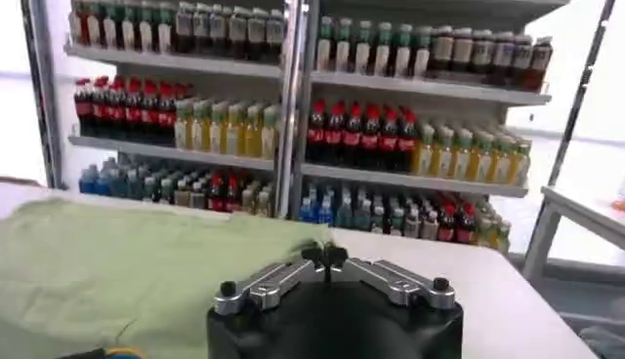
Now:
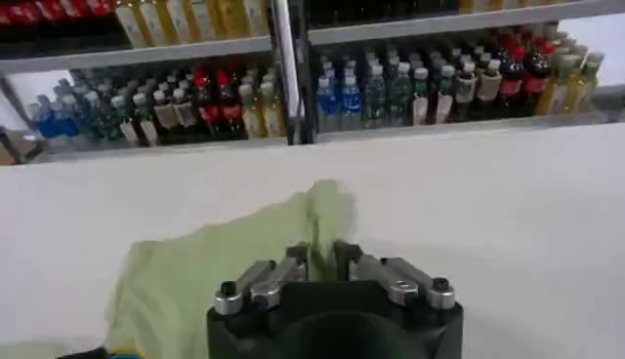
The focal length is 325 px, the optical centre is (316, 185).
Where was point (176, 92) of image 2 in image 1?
[195, 184]
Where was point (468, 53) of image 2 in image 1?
[416, 203]
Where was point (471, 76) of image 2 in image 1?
[415, 219]
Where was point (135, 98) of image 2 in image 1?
[163, 181]
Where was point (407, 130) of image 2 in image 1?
hidden
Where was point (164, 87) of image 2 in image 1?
[187, 178]
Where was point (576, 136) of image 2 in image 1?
[412, 243]
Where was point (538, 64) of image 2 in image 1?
[465, 221]
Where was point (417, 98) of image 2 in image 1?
[375, 227]
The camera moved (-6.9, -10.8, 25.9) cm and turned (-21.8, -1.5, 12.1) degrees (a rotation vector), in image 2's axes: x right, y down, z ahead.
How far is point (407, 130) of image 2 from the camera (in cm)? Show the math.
Same point in image 1: hidden, so can't triangulate
Depth ≈ 104.6 cm
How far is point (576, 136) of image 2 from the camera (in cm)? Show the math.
Same point in image 1: (412, 243)
Lens distortion: small
Without the rotation = (412, 243) rotated by (21.8, 1.5, -12.1) degrees = (420, 95)
Parallax in x = 420 - 576 = -156 px
Pixels from centre = 420 - 316 = 104 px
Depth = (focal length · move right - pixels from centre · move ahead) / parallax = (325 · (-6.9) - 104 · 25.9) / (-156) = (-2242.5 - 2693.6) / (-156) = -4936.1 / (-156) = 31.6 cm
